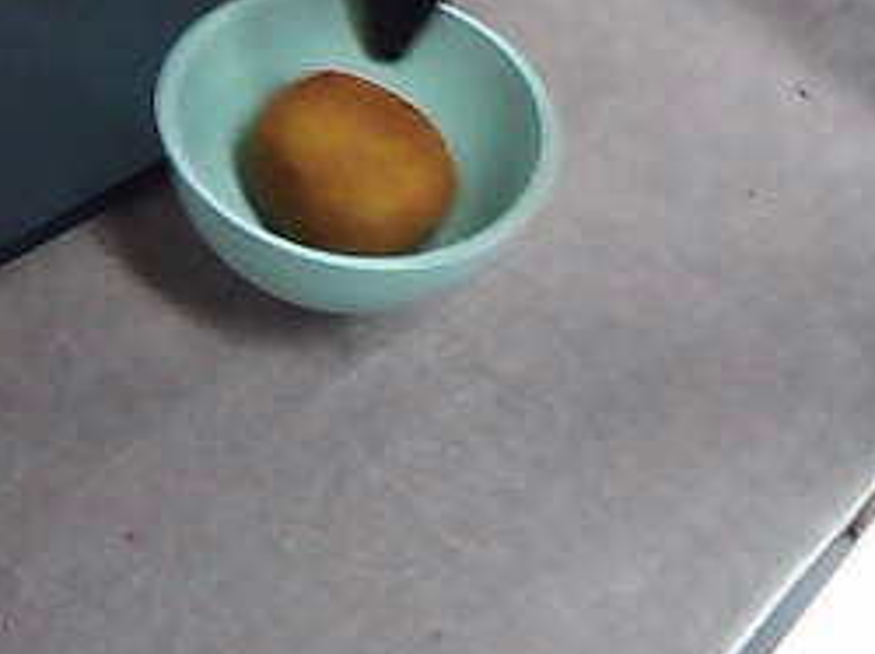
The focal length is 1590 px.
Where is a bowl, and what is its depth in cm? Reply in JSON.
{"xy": [278, 36], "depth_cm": 54.9}
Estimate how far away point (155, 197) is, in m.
0.55
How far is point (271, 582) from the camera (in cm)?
46.0
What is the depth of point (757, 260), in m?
0.61
